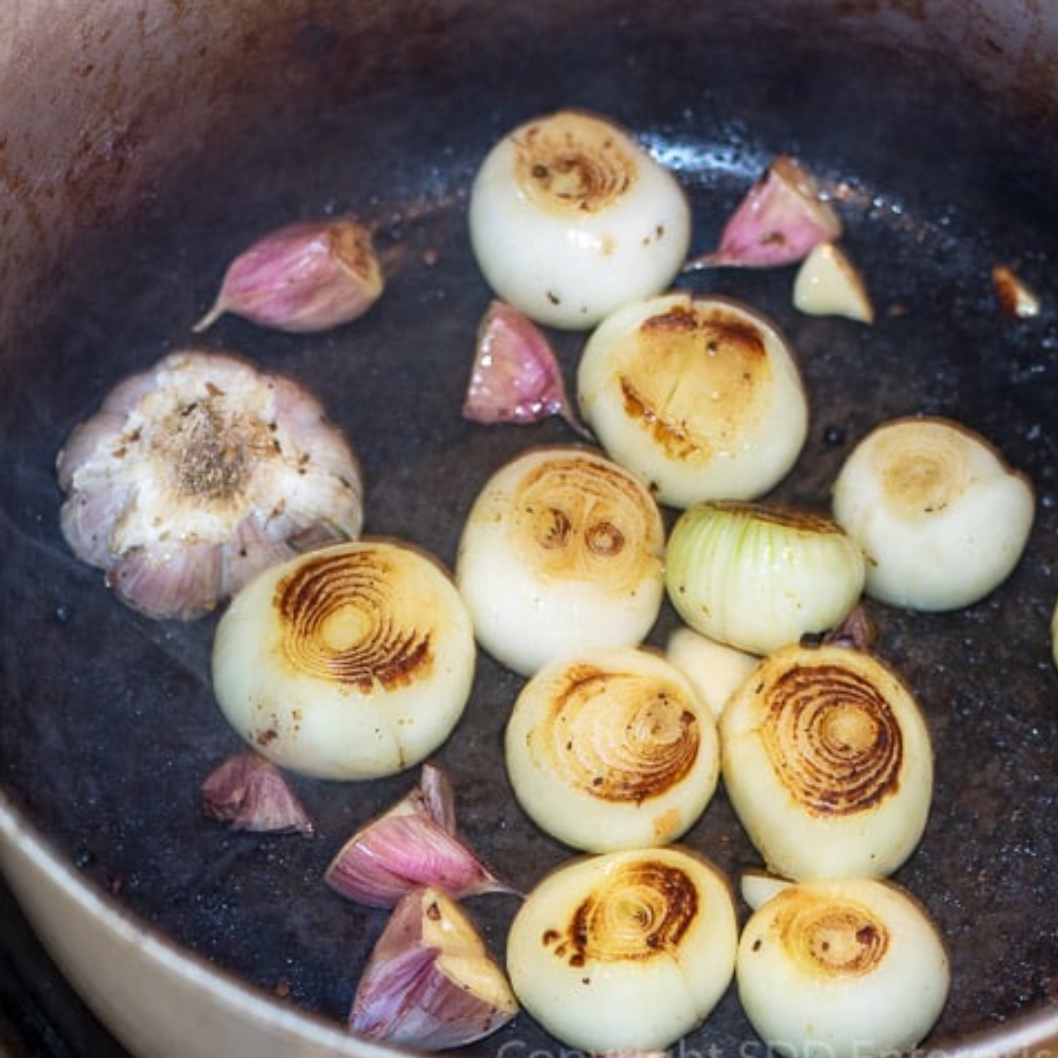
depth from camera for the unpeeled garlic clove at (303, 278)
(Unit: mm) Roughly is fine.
473
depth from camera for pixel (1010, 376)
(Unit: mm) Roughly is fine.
487
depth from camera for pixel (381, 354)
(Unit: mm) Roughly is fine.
479
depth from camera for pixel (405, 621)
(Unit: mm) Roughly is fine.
432
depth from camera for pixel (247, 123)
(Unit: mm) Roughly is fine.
474
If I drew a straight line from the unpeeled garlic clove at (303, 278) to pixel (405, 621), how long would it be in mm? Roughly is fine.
75
